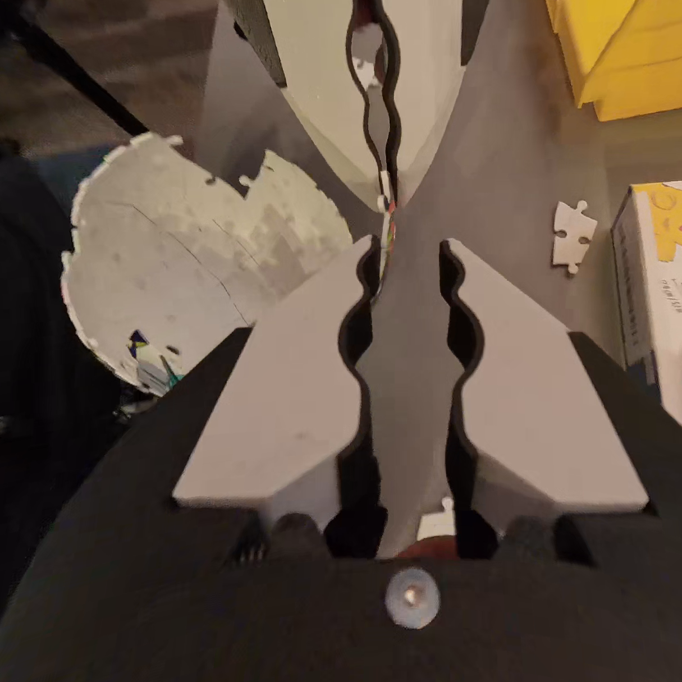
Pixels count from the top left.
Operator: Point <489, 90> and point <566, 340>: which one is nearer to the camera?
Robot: point <566, 340>
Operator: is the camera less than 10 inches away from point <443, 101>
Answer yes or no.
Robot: Yes.
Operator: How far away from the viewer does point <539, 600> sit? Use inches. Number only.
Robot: 2.0
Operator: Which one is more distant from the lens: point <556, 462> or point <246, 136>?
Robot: point <246, 136>
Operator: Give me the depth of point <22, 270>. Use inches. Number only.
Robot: 13.0
